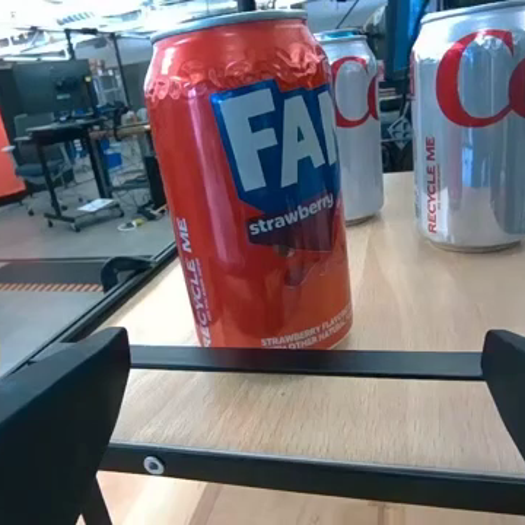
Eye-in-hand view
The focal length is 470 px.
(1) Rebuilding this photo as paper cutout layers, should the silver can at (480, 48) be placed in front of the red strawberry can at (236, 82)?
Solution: no
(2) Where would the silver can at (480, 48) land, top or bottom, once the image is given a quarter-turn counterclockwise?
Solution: top
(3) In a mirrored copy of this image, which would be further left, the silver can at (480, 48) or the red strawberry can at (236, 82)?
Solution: the silver can
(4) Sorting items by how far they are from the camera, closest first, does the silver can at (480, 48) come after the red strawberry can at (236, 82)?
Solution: yes
